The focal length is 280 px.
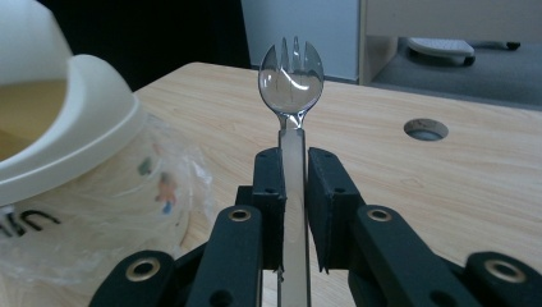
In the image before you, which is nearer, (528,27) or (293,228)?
(293,228)

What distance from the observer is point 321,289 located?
0.215 meters

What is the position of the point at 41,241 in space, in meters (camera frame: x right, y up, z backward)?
(-0.143, -0.055, -0.173)

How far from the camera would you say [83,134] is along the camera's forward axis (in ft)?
0.552

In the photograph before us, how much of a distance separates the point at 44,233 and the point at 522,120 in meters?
0.469

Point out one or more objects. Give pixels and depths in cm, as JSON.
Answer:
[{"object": "spork", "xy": [292, 82], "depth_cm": 11.4}, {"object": "bin", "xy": [60, 147], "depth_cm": 16.0}]

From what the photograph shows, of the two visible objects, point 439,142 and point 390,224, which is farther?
point 439,142

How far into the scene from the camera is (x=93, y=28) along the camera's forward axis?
112.4cm

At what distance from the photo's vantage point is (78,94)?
0.169 metres

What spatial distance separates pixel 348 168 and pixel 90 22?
1259 mm

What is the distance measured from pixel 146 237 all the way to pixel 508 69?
1.974 metres

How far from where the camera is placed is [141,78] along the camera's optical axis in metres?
1.346

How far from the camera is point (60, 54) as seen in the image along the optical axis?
17.1 centimetres

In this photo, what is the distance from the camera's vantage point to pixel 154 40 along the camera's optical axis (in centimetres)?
134.3

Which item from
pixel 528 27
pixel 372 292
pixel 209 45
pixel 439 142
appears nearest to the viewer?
pixel 372 292

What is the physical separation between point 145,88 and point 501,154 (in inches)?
24.38

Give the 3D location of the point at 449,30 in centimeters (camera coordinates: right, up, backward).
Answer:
(76.8, 52.9, -118.3)

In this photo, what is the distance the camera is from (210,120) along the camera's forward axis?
445 millimetres
